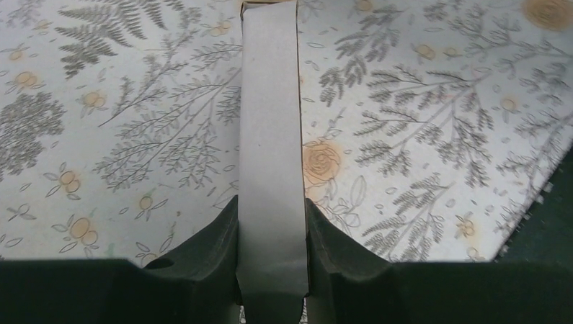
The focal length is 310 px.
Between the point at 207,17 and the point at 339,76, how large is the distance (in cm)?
11.7

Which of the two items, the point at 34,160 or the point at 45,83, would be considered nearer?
the point at 34,160

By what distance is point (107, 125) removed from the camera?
0.707 feet

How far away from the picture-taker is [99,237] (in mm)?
189

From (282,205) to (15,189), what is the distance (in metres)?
0.201

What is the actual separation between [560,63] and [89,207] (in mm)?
344

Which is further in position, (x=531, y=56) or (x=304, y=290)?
(x=531, y=56)

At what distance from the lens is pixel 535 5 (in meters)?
0.248

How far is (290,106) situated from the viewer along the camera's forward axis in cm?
12.2

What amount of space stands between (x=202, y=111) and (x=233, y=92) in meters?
0.027

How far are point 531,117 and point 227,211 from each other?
21.8 centimetres

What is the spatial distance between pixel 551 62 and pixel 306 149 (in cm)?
19.3

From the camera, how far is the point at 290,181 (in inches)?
4.36

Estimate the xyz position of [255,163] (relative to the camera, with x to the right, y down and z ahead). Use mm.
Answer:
(-11, 1, 114)

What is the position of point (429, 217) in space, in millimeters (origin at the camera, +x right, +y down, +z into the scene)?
(88, 34, 191)

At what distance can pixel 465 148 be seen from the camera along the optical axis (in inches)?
8.13

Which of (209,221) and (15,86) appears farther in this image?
(15,86)

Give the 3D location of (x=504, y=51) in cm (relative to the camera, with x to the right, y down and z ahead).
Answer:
(16.3, -8.3, 23.3)

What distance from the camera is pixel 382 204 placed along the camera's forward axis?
0.194 m

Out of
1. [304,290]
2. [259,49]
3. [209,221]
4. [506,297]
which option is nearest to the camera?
[506,297]

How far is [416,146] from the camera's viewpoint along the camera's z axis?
0.681 feet

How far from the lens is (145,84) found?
0.227 metres

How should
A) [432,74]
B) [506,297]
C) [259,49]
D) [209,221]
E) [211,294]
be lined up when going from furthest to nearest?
[432,74] > [209,221] > [259,49] > [211,294] > [506,297]
